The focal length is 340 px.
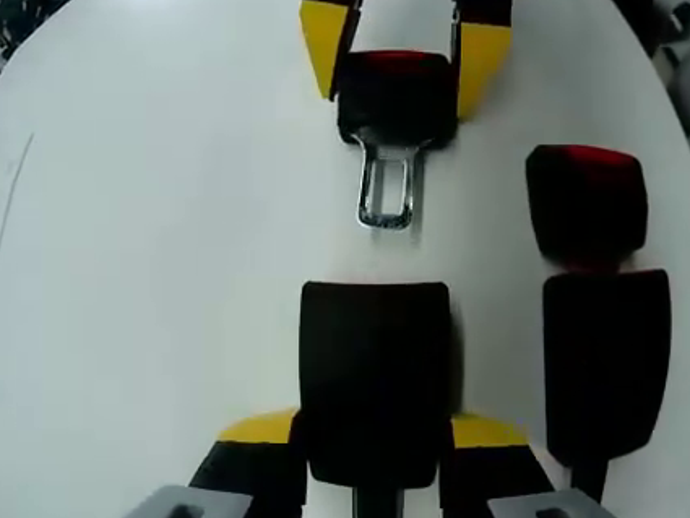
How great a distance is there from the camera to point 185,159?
17.9 centimetres

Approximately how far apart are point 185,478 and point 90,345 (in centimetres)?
9.9

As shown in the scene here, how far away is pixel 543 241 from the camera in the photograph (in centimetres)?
12.7

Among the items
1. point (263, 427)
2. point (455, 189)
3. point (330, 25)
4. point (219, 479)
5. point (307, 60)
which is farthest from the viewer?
point (307, 60)

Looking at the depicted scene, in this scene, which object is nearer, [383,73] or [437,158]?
[383,73]

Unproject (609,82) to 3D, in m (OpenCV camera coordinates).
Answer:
(0.168, -0.112, 0.149)

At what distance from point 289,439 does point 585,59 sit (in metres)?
0.258

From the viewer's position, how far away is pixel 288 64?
18.3 centimetres

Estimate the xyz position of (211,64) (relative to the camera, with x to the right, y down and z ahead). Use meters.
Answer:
(-0.093, -0.132, 0.195)

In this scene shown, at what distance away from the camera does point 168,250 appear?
0.552ft

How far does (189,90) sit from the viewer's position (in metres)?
0.193

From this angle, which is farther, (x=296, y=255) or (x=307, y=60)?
(x=307, y=60)

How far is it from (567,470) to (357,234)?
15.2 cm

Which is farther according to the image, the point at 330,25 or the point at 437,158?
the point at 437,158

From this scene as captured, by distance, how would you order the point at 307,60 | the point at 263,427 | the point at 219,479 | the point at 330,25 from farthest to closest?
the point at 307,60 > the point at 330,25 > the point at 263,427 > the point at 219,479

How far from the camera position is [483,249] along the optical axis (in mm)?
143

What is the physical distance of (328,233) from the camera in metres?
0.156

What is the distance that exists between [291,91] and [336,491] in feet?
0.680

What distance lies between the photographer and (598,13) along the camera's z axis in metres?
0.161

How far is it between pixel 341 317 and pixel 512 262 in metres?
0.084

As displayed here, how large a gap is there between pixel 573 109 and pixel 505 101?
0.143ft

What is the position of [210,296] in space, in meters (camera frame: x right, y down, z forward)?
(-0.066, 0.019, 0.159)

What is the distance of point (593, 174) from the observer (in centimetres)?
11.2
